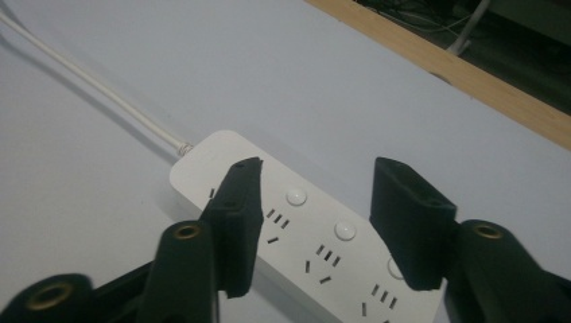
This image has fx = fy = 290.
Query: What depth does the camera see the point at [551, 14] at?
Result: The distance between the lens and the point at [551, 14] is 114 cm.
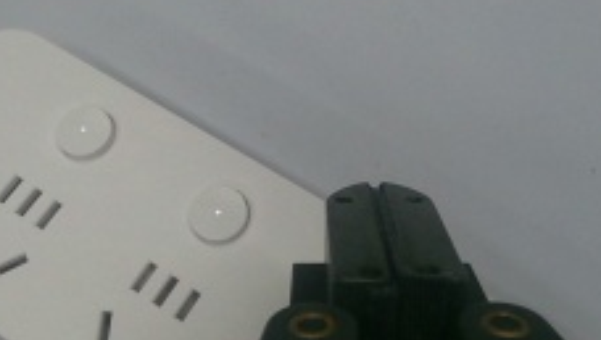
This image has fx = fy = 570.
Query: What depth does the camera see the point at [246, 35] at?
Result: The distance between the lens and the point at [246, 35] is 19 cm.
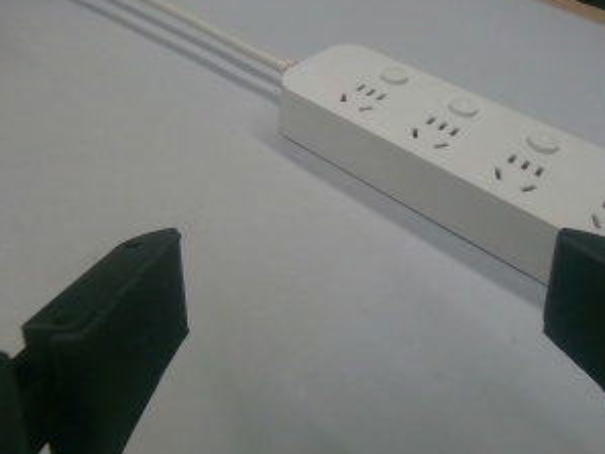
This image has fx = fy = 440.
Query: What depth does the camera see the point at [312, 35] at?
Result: The distance between the lens and the point at [312, 35] is 32 cm.
